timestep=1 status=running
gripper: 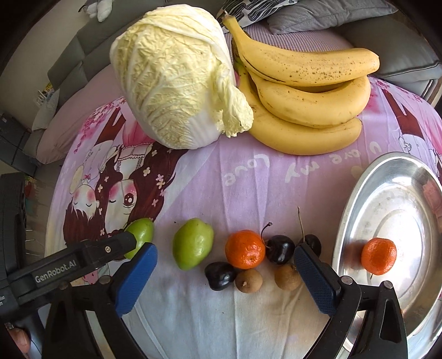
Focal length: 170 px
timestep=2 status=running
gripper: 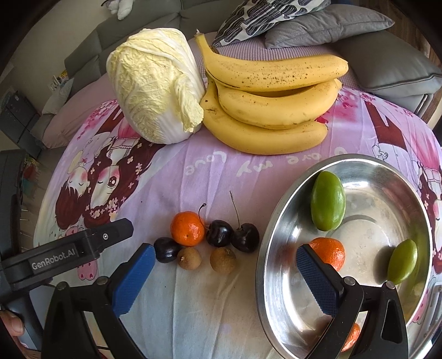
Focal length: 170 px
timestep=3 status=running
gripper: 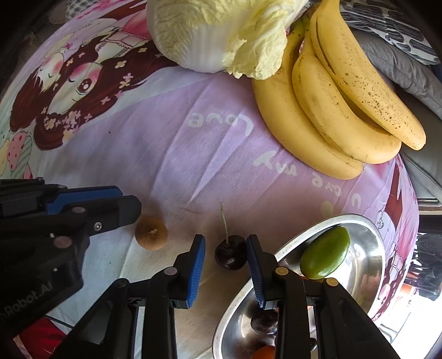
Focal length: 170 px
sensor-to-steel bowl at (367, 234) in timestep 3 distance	5.4 in
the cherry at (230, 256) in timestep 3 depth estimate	4.7 in
